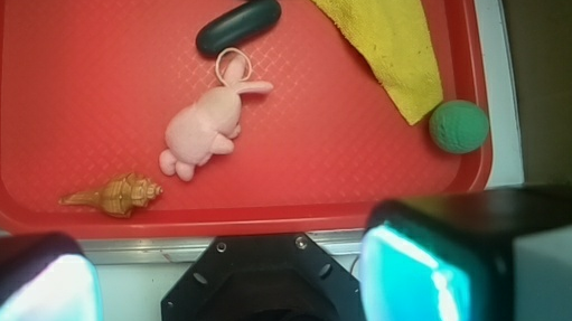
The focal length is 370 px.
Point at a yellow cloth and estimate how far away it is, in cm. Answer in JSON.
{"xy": [373, 18], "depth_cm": 30.9}
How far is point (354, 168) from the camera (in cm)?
31.0
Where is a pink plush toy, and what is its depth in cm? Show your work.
Pixel: (208, 124)
Opposite edges: (173, 175), (252, 66)
Apparent span = √((252 - 173)² + (175 - 66)²) = 135 px
True span ≈ 11.3 cm
Depth = focal length · true span / apparent span = 370 · 11.3 / 135 = 31.0 cm
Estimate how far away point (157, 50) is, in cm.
32.5
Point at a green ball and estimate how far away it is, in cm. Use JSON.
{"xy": [457, 126], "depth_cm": 28.6}
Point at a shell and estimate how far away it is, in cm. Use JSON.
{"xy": [118, 195], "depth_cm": 28.8}
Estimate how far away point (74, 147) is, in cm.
31.6
